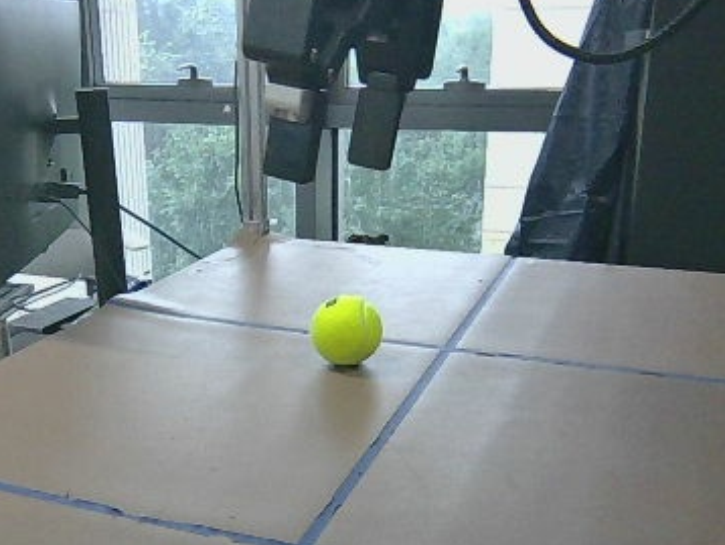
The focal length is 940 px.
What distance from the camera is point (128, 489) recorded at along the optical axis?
65.7 cm

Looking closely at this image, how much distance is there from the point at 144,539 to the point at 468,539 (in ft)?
0.68

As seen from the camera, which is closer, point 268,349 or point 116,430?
point 116,430

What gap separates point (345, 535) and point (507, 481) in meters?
0.14

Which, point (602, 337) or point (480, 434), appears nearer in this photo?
point (480, 434)

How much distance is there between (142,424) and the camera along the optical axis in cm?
76.7

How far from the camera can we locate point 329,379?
87.0 cm

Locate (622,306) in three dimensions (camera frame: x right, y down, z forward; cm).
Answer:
(29.6, 4.0, 110.2)

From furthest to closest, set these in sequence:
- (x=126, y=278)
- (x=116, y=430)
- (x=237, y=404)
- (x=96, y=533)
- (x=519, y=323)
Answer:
(x=126, y=278)
(x=519, y=323)
(x=237, y=404)
(x=116, y=430)
(x=96, y=533)

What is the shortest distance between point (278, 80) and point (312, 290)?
76.5 centimetres

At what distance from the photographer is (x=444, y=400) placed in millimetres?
826

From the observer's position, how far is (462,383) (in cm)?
86.4

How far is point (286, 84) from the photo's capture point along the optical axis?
1.313 feet

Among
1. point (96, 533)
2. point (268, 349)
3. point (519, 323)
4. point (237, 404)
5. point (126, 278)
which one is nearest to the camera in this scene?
point (96, 533)

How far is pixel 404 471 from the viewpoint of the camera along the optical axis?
0.69 meters

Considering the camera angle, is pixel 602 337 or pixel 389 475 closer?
pixel 389 475

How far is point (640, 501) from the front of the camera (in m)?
0.65

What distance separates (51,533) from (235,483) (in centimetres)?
13.5

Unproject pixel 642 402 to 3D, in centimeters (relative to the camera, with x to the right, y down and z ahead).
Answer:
(24.1, 11.2, 82.8)

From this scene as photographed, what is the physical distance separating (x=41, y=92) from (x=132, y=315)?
317mm

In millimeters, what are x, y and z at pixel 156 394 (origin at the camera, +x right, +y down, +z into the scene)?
(-185, 109, 831)

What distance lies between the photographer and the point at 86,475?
0.68 meters

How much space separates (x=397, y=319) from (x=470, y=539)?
469 millimetres
